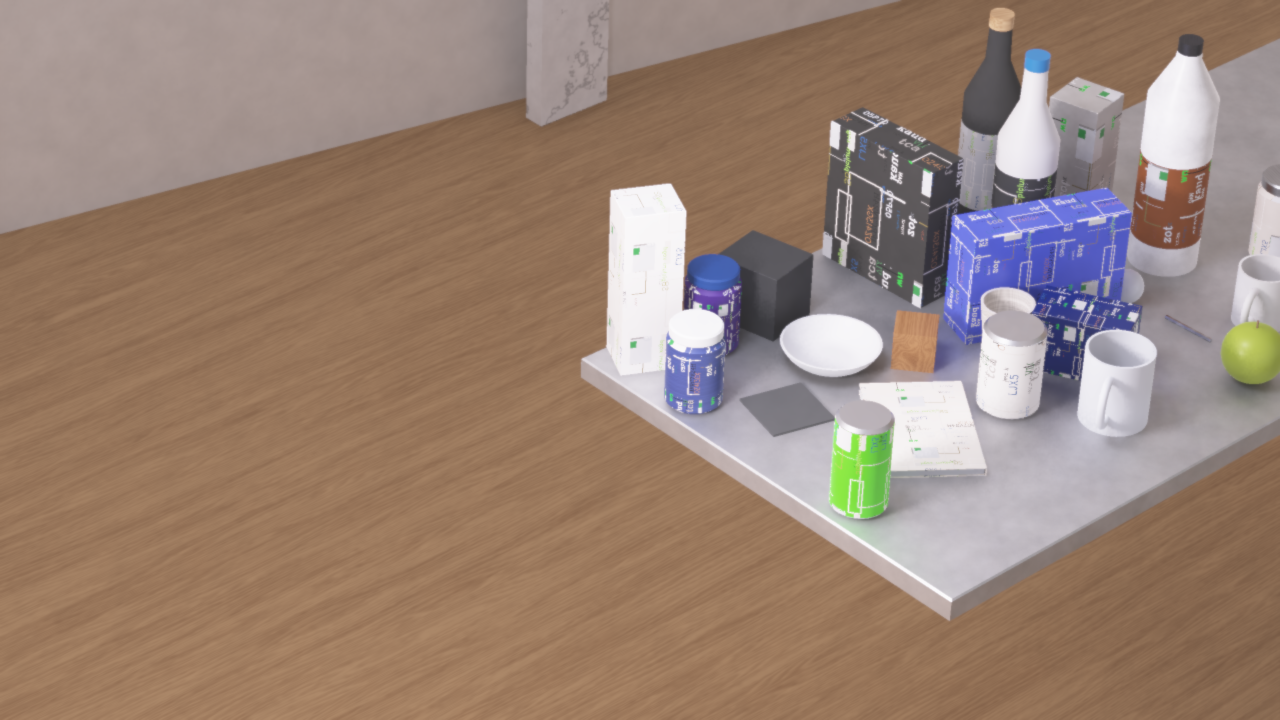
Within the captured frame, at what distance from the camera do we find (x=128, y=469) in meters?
5.300

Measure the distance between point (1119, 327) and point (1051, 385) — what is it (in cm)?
10.9

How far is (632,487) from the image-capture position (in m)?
5.297

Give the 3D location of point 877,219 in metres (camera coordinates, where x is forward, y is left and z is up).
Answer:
(4.086, -0.291, 0.172)

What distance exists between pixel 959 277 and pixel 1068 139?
287 millimetres

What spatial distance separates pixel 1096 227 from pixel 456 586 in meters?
1.443

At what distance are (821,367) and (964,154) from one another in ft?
1.298

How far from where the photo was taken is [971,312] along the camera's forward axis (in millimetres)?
3998

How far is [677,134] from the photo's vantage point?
20.504 feet

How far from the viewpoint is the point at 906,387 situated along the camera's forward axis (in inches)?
154.48

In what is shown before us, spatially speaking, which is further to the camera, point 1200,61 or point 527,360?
point 527,360

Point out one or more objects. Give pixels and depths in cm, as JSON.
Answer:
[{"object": "block", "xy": [915, 341], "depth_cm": 394.9}, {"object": "mug", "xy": [1116, 383], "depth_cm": 382.9}]

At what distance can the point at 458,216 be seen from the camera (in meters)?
5.979

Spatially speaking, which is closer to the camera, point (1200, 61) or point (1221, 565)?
point (1200, 61)

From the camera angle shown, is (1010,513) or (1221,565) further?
(1221,565)

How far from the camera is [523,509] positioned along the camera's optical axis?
17.190ft

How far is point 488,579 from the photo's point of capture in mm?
5086

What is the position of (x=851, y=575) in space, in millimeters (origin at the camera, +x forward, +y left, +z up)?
(5120, -325, -331)
